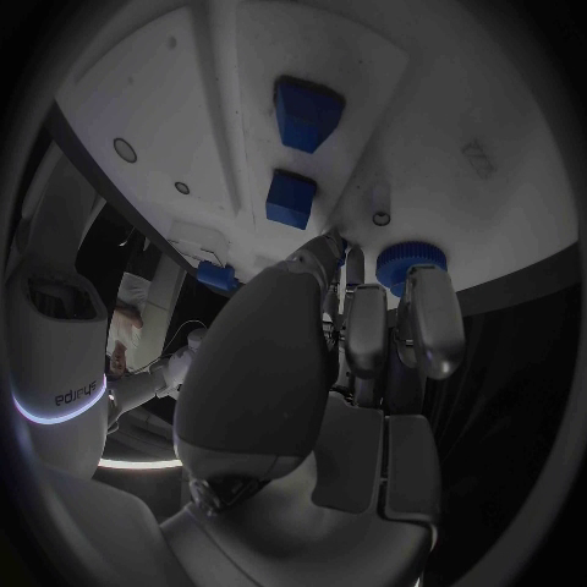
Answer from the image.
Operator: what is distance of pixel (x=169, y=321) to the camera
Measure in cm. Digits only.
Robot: 146.6
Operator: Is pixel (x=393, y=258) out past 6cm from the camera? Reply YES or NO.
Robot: YES.
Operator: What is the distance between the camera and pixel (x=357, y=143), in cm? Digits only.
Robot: 5.1
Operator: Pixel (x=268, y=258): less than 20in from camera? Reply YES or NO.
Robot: YES.
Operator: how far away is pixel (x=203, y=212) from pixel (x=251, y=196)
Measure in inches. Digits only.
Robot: 2.8
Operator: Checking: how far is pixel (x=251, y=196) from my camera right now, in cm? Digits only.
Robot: 9.3
